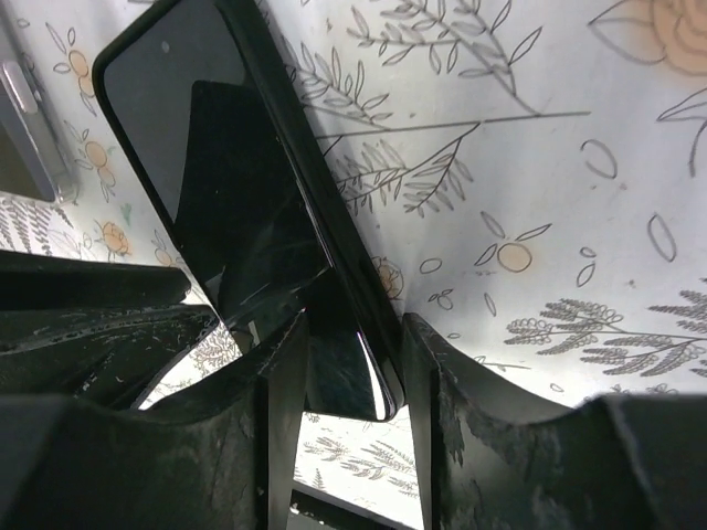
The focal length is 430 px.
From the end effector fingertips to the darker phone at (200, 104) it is 86 mm.
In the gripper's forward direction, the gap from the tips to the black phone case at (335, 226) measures 18 mm.
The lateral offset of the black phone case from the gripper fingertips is 5 mm to the left.
